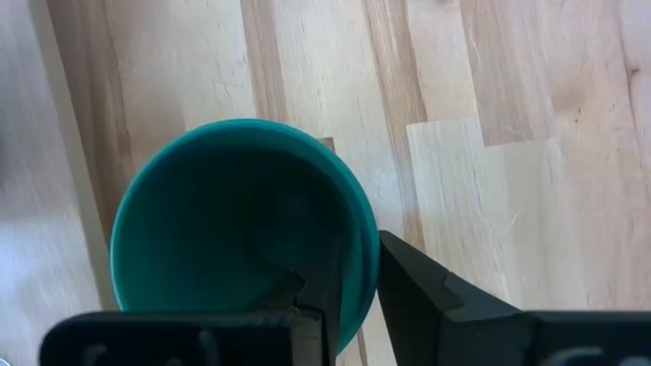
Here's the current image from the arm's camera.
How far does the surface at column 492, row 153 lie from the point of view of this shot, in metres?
0.191 m
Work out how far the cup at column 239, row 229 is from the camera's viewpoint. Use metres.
0.154 m
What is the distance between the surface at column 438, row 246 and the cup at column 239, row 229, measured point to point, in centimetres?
11.3 cm
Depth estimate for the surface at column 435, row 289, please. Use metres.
0.065 m
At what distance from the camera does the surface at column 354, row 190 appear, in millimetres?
89 mm
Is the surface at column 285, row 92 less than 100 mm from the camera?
no
